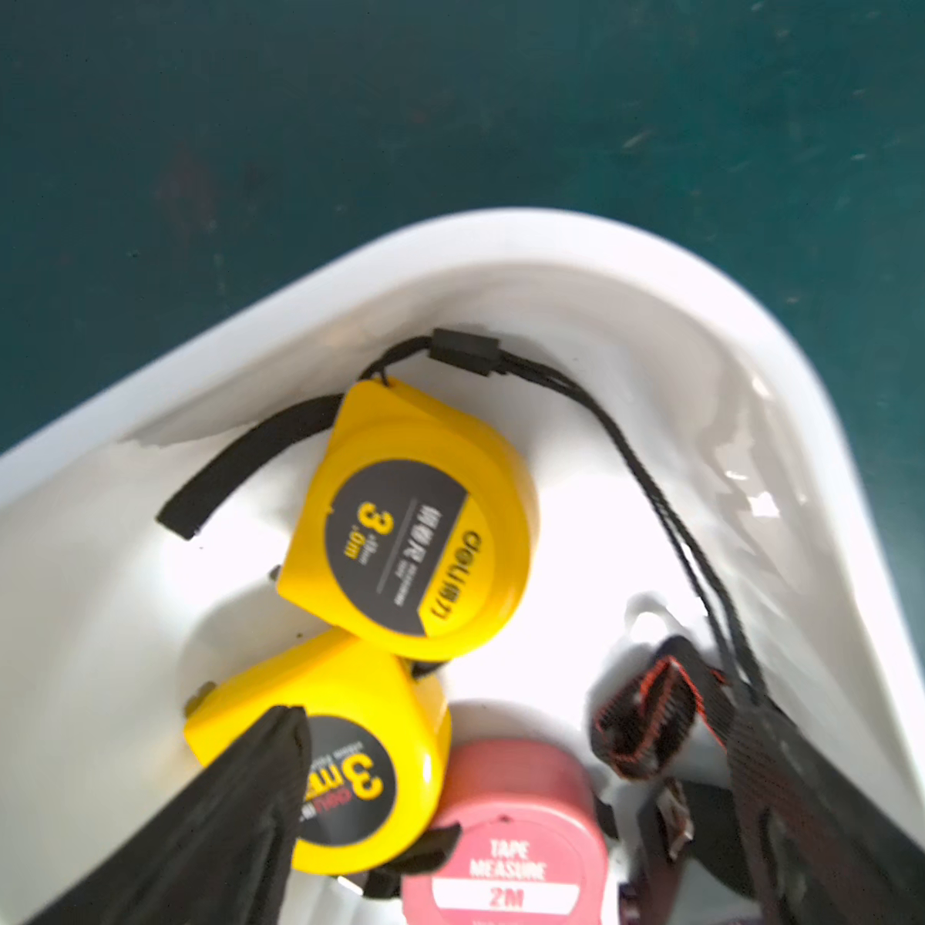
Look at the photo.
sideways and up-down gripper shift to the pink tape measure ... 0.0 in to the right / 2.9 in down
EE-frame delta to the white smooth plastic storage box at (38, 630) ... 3.9 in to the left / 0.3 in up / 0.7 in forward
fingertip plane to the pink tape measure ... 0.6 in
